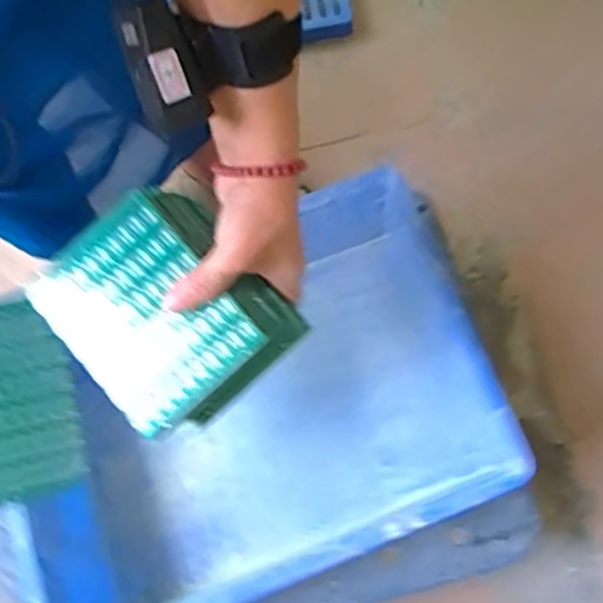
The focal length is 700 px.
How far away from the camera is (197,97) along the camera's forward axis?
395 mm

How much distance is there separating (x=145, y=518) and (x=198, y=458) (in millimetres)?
89

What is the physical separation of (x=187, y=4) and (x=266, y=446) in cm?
57.8

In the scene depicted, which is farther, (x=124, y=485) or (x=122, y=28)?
(x=124, y=485)

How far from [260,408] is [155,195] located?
17.23 inches

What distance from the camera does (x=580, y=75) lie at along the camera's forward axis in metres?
1.489

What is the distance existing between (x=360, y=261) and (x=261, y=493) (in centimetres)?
30.3

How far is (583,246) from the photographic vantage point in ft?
3.577

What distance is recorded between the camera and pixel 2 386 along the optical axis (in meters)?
0.517

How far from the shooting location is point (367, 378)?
85.8cm

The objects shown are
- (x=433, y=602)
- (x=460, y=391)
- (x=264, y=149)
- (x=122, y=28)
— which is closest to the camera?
(x=122, y=28)

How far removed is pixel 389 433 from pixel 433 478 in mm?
74

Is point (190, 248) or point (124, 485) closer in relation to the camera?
point (190, 248)

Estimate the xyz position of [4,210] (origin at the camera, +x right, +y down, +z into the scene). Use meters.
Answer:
(-0.297, -0.093, 0.745)

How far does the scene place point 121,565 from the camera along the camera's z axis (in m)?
0.833

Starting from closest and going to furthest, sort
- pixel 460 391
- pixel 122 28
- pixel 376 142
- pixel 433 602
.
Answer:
pixel 122 28 < pixel 460 391 < pixel 433 602 < pixel 376 142

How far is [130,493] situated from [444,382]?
0.391 metres

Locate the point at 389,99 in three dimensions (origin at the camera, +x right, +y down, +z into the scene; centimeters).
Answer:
(15.1, -34.5, 118.7)

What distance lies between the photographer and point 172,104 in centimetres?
39.2

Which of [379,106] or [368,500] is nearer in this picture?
[368,500]

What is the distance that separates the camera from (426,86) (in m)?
1.167

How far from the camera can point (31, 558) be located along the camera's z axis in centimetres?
69.9

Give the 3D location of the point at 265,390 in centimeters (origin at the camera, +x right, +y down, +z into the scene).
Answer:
(-4.2, 10.9, 88.2)
